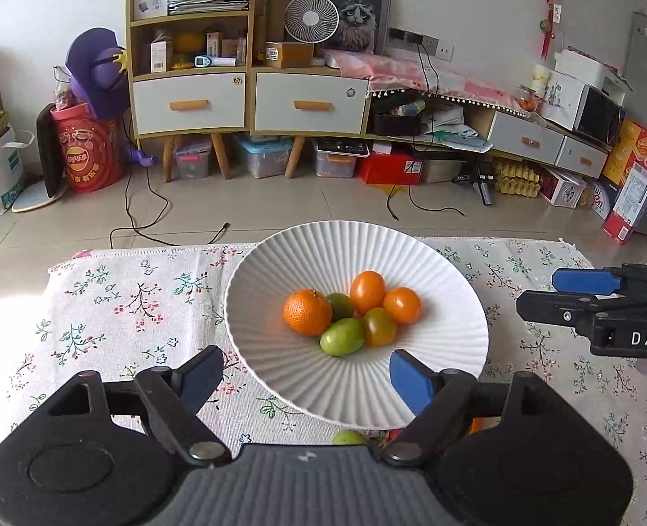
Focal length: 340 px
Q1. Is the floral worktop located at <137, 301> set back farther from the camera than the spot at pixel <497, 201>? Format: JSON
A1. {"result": false}

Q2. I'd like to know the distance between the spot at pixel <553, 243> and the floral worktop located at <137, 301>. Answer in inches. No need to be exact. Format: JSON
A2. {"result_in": 23}

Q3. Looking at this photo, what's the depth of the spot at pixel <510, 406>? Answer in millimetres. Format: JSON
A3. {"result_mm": 70}

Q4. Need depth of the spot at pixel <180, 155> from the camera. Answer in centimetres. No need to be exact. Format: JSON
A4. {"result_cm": 104}

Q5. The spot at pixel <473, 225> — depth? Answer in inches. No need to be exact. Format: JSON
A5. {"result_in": 44}

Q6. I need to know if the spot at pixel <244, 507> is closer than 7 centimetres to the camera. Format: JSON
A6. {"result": true}

